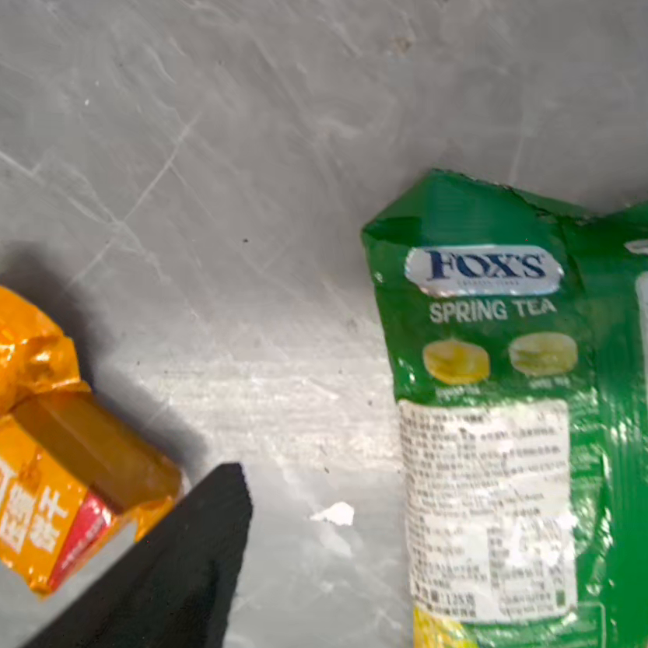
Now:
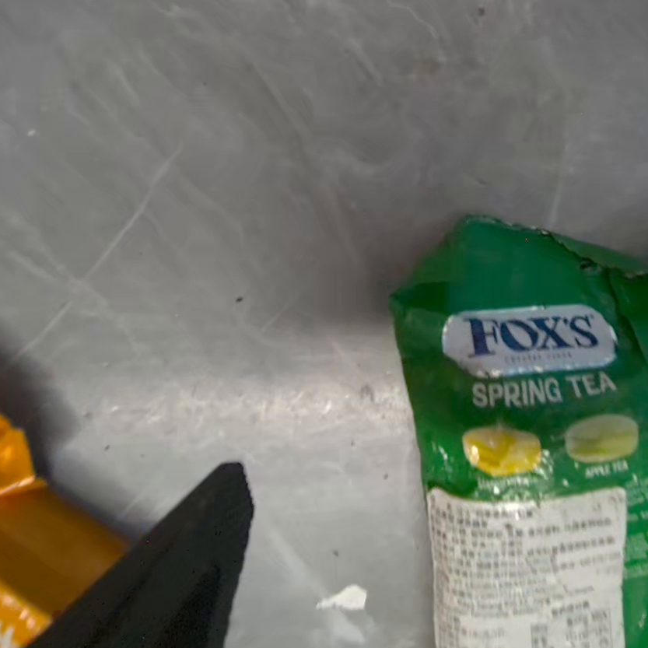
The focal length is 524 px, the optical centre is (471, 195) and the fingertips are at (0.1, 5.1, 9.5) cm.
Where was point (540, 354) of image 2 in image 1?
[490, 281]
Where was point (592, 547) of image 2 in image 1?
[539, 454]
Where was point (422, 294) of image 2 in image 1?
[389, 229]
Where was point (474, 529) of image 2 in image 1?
[433, 432]
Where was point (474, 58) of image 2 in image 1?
[441, 37]
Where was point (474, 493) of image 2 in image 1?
[433, 401]
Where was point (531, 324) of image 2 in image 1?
[485, 258]
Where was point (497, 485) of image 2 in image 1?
[452, 393]
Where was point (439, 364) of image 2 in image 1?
[402, 287]
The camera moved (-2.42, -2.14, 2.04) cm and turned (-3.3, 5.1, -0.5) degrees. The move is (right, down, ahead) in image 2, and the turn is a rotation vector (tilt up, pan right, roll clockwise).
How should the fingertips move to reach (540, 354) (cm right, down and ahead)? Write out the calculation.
Same point in image 1: (490, 281)
Lens distortion: small
Without the rotation = (490, 281) rotated by (3.3, -5.1, 0.5) degrees = (443, 250)
Shift in y = 250 - 354 = -104 px
Pixels from centre = 250 - 195 = 55 px
Depth = (focal length * move down - pixels from centre * move ahead) / shift = (524 * (-2.14) - 55 * 2.04) / (-104) = (-1121.36 - 112.2) / (-104) = -1233.56 / (-104) = 11.9 cm
Right of the camera: about 1.6 cm
Down from the camera: about 3.4 cm
Offset = (right, down, depth) - fingertips = (1.6, 3.4, 11.9) - (0.1, 5.1, 9.5) = (1.5, -1.7, 2.4) cm
Between the fingers? no
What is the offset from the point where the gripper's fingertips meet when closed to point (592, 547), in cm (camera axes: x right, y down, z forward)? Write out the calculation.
Same point in image 1: (539, 454)
Lens distortion: small
Without the rotation = (539, 454) rotated by (3.3, -5.1, 0.5) degrees = (489, 416)
Shift in y = 416 - 547 = -131 px
Pixels from centre = 416 - 195 = 221 px
Depth = (focal length * move down - pixels from centre * move ahead) / shift = (524 * (-2.14) - 221 * 2.04) / (-131) = (-1121.36 - 450.84) / (-131) = -1572.2 / (-131) = 12.0 cm
Right of the camera: about 2.8 cm
Down from the camera: about 7.5 cm
Offset = (right, down, depth) - fingertips = (2.8, 7.5, 12.0) - (0.1, 5.1, 9.5) = (2.7, 2.4, 2.5) cm
Between the fingers? no
